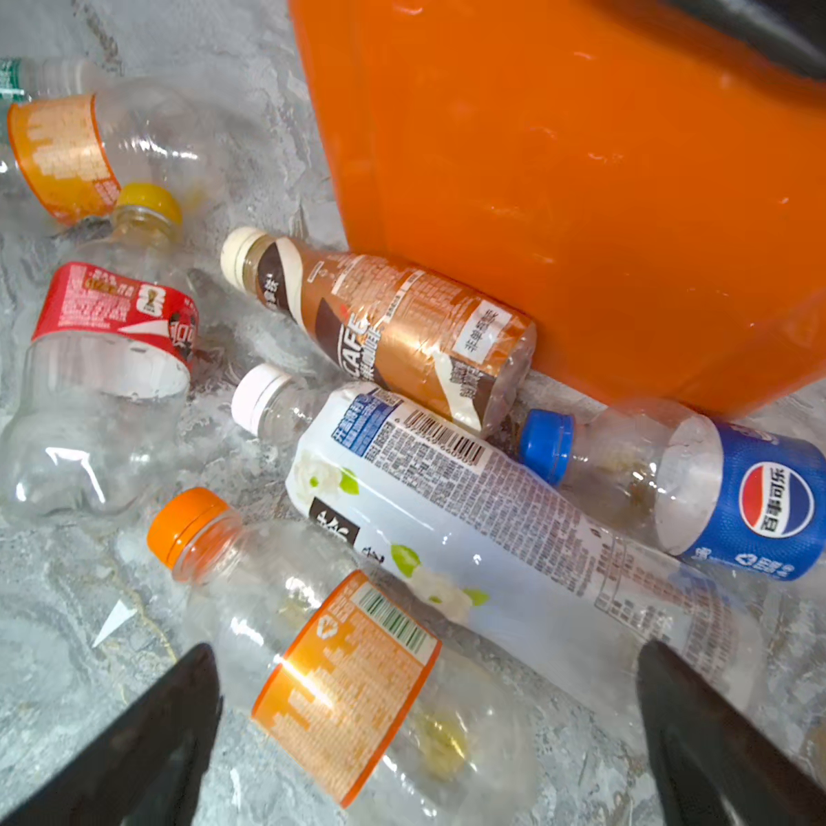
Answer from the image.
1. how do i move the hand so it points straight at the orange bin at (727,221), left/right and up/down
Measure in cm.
8.7 right, 7.3 up
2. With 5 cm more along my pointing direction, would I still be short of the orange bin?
Yes.
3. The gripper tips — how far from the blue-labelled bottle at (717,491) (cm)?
13.8
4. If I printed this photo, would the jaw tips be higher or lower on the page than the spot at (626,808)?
Higher.
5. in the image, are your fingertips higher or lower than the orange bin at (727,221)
Lower.
